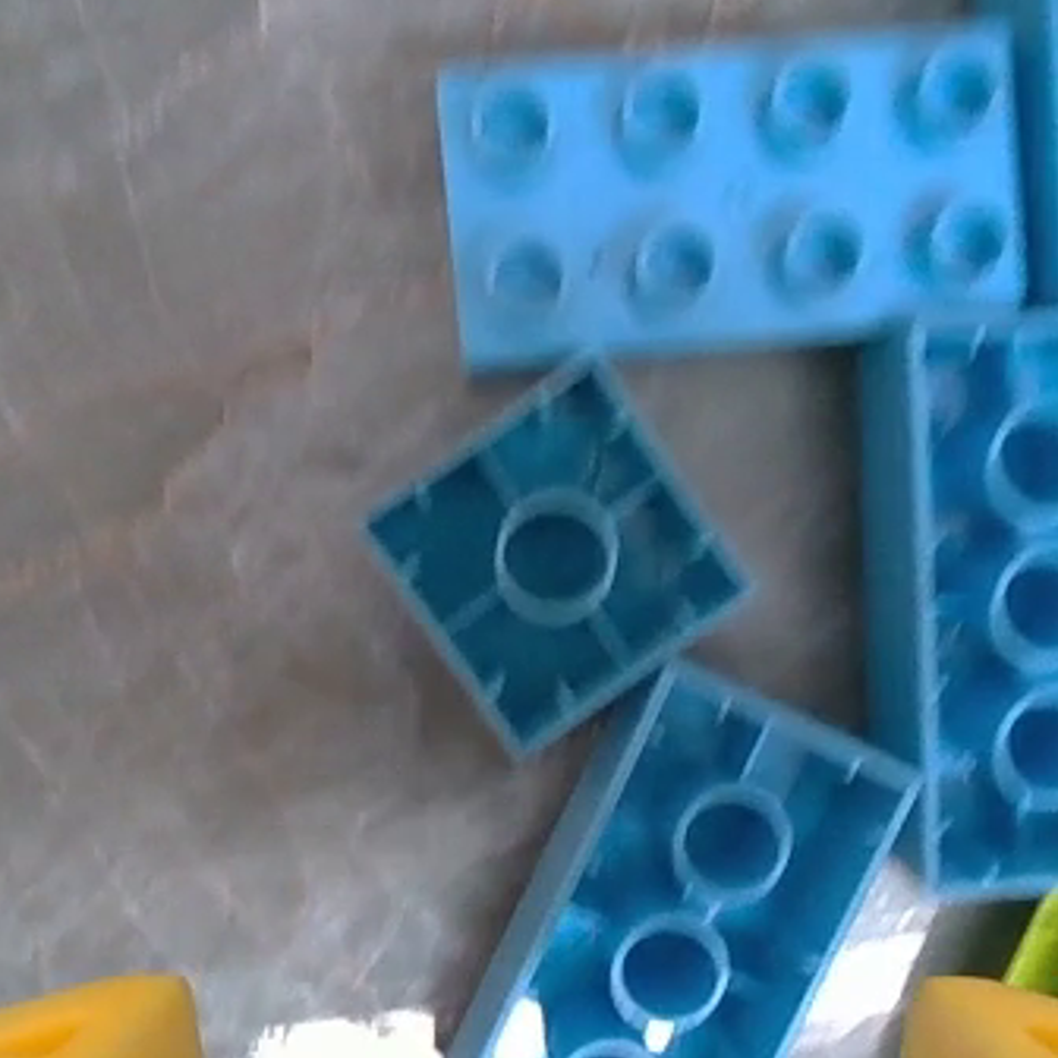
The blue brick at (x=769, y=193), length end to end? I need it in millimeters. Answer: It's about 62 millimeters long.
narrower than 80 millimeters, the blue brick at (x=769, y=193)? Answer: Yes
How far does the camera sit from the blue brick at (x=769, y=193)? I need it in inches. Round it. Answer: About 5 inches.
